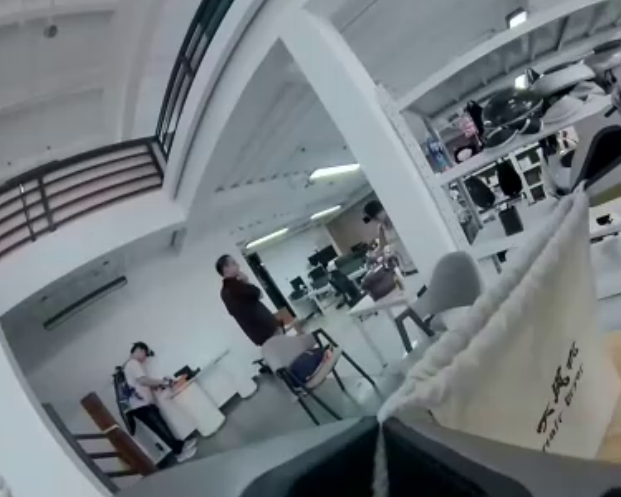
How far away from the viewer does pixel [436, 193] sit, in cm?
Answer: 116.3 centimeters
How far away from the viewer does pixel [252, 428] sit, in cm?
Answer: 237.4 centimeters
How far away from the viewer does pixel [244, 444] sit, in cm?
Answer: 213.2 centimeters
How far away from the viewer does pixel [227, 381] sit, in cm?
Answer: 353.4 centimeters
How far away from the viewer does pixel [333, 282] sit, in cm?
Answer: 452.0 centimeters
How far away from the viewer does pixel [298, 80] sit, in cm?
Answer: 186.8 centimeters
